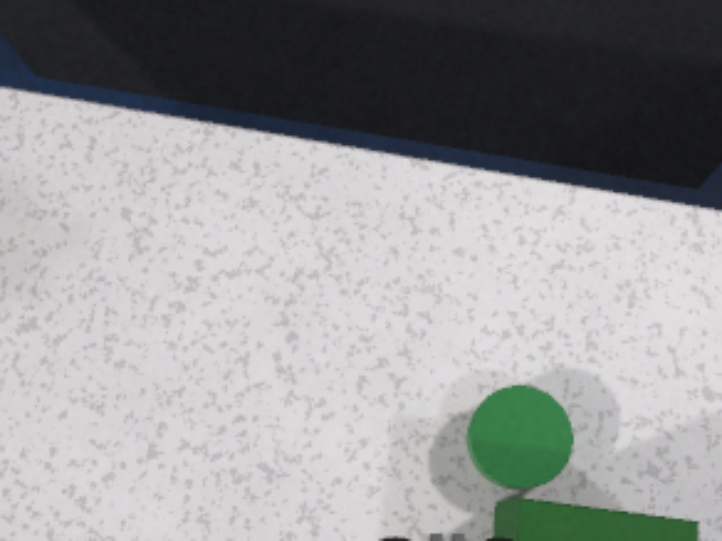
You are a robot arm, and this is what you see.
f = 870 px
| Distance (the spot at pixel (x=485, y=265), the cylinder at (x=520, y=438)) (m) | 0.089 |
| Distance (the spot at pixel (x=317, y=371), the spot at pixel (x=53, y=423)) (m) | 0.129 |
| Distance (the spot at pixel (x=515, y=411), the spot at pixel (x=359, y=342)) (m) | 0.082 |
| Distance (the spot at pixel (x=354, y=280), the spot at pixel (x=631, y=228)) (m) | 0.137 |
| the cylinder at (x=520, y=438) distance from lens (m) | 0.381 |
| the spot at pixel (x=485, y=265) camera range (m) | 0.427 |
